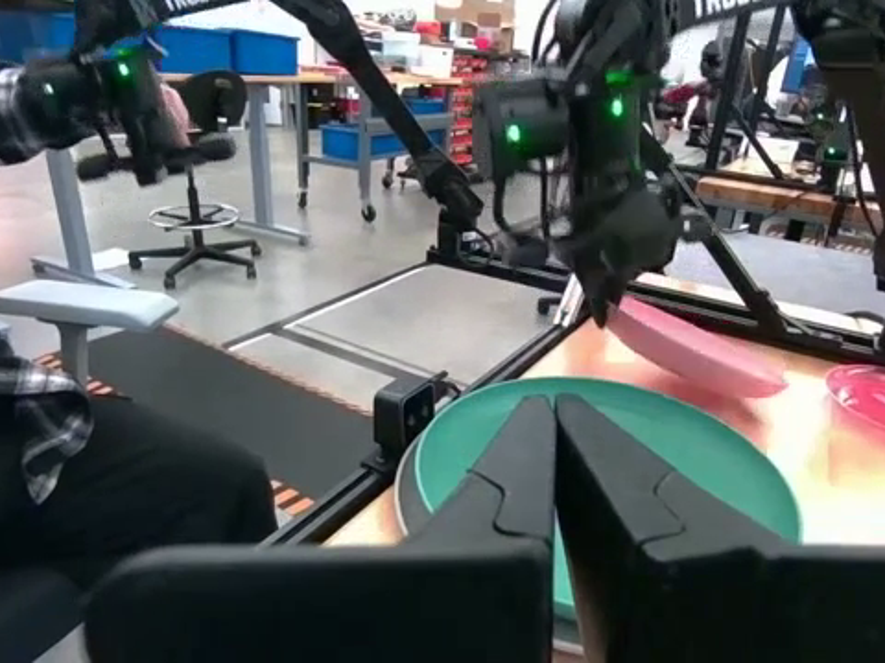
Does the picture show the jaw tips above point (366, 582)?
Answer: Yes.
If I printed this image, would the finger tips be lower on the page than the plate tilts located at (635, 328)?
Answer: Yes.
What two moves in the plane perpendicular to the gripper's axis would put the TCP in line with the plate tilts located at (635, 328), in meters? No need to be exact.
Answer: It's 0.12 m to the right and 0.13 m down.
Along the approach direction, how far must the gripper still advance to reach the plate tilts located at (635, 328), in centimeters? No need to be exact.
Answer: 41 cm or so.
